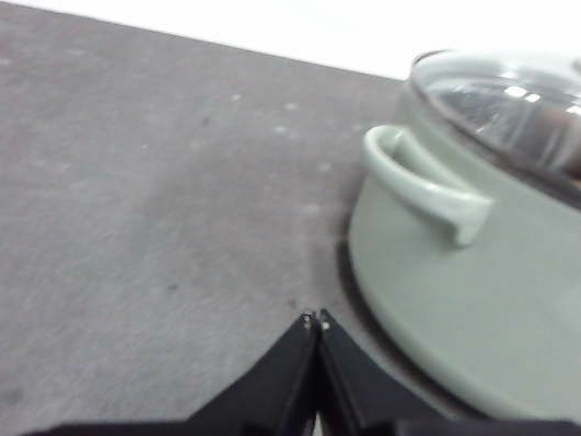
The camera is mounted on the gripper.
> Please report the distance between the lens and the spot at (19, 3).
Looking through the camera, the spot at (19, 3) is about 70.8 centimeters away.
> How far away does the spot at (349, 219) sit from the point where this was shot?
The range from the camera to the spot at (349, 219) is 41.4 centimeters.
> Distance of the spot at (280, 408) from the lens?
The camera sees the spot at (280, 408) at a depth of 8.2 centimeters.
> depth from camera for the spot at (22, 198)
Relative to the camera, the spot at (22, 198) sits at a depth of 35.8 centimeters.
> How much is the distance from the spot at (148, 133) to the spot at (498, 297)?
The distance separating the spot at (148, 133) and the spot at (498, 297) is roughly 35.4 centimeters.
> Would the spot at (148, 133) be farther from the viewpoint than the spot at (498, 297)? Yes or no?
Yes.
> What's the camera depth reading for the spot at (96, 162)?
Along the camera's viewing axis, the spot at (96, 162) is 41.5 centimeters out.
